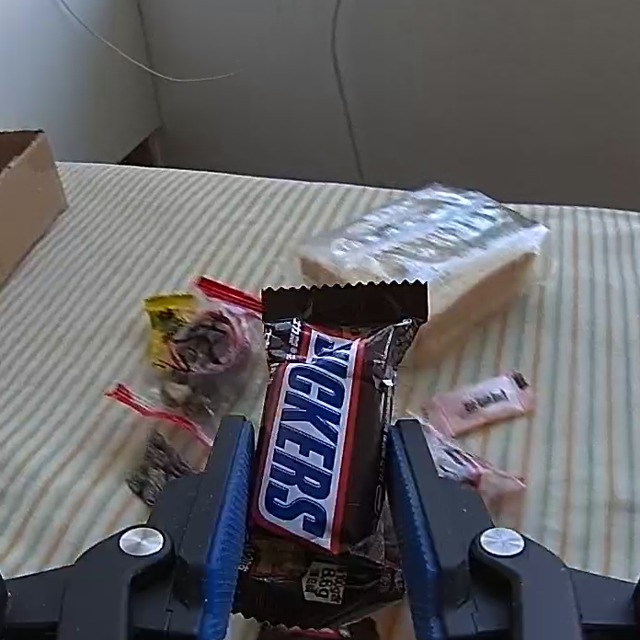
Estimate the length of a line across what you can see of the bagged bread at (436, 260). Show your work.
True size ~ 8.6 cm
Opposite edges: (370, 212), (502, 308)
Size in pixels = sqrt((502 - 370)**2 + (308 - 212)**2) = 163 px
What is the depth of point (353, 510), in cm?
10.0
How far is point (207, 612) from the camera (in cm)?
6.8
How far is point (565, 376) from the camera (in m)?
0.245
